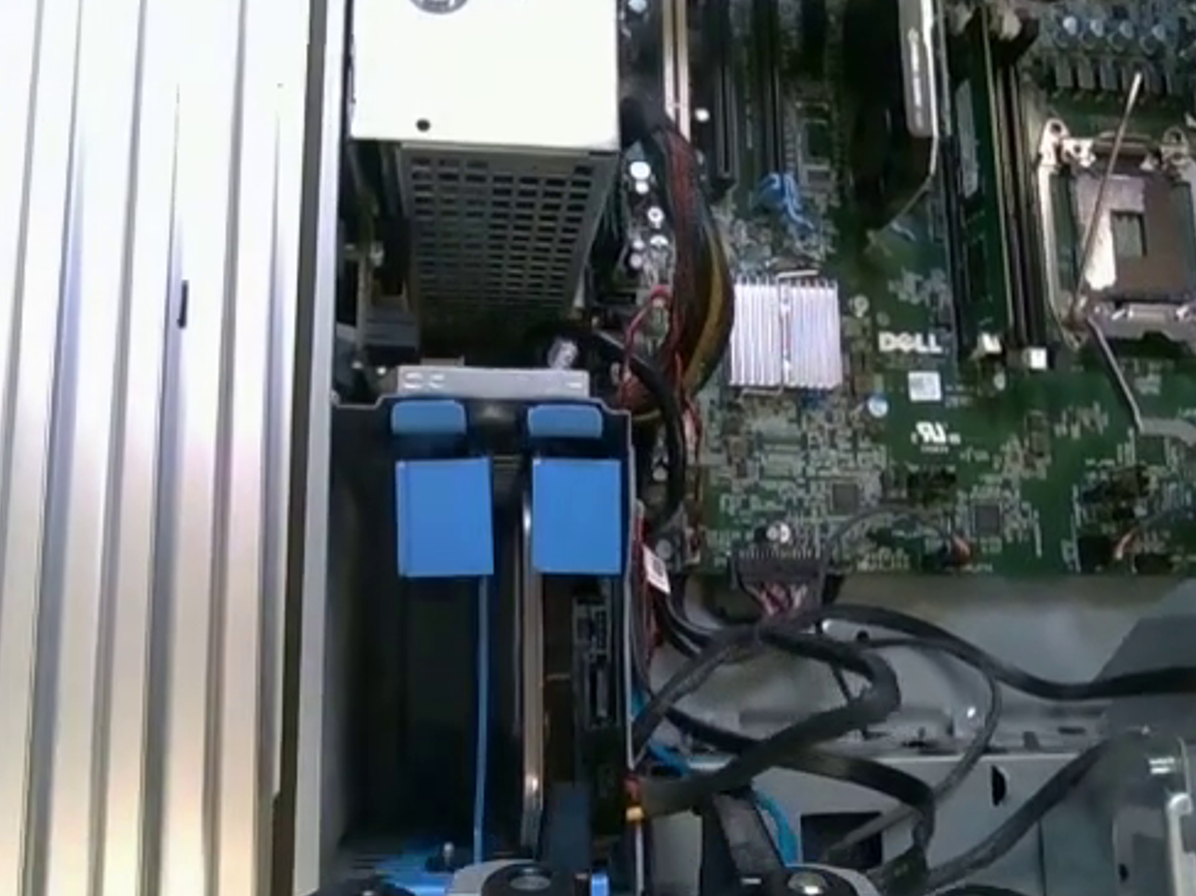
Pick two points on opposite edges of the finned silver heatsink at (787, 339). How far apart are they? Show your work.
True size ~ 4.1 cm
Edges: (787, 285), (787, 389)
Size in the image = 389 - 285 = 104 px
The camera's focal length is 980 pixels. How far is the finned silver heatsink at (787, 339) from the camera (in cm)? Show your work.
Depth = focal length * true size / size in the image = 980 * 4.1 / 104 = 38.6 cm
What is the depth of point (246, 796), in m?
0.348
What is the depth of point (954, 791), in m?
0.279
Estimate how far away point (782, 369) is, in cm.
36.9
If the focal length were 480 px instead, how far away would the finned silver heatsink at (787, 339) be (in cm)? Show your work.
Depth = focal length * true size / size in the image = 480 * 4.1 / 104 = 18.9 cm
